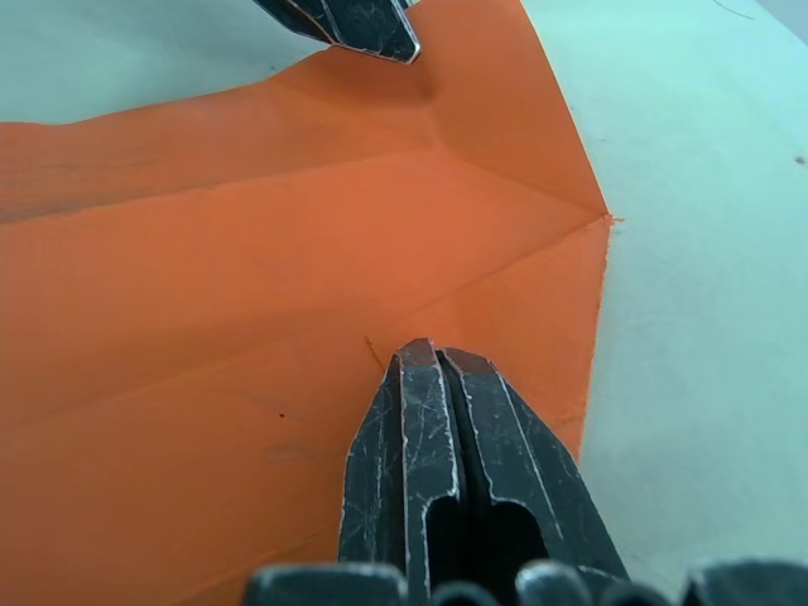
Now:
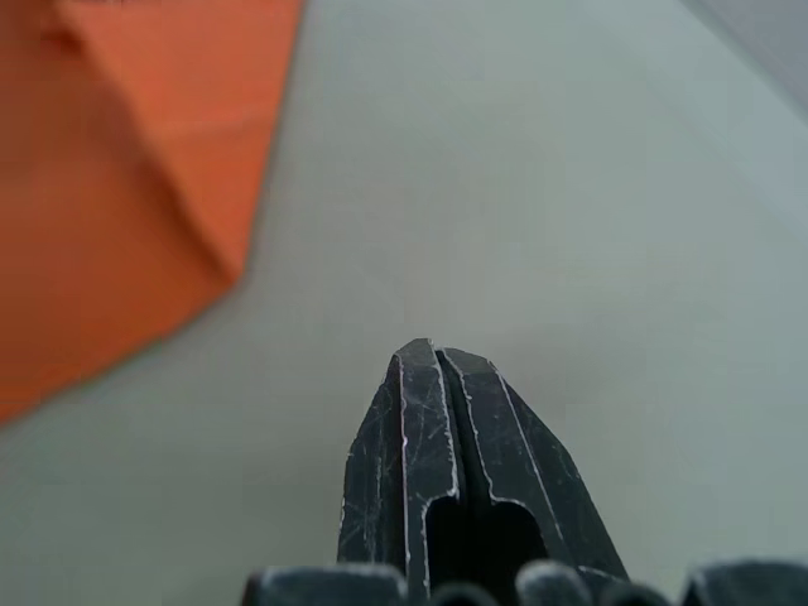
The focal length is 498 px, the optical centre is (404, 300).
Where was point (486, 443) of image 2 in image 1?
on the gripper
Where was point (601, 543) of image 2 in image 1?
on the gripper
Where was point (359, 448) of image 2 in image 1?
on the gripper
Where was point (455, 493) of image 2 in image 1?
on the gripper
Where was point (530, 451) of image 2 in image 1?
on the gripper
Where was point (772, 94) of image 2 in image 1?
out of view
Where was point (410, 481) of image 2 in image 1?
on the gripper
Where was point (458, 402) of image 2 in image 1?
on the gripper
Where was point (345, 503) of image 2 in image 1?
on the gripper
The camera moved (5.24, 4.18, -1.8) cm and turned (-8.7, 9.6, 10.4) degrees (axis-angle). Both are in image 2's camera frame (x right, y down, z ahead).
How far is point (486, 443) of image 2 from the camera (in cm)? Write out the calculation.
Match in image 1: it moves with the camera, so can't triangulate
Depth by eye ≈ 6.4 cm
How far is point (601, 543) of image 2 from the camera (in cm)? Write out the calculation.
Match in image 1: it moves with the camera, so can't triangulate
Depth by eye ≈ 5.6 cm
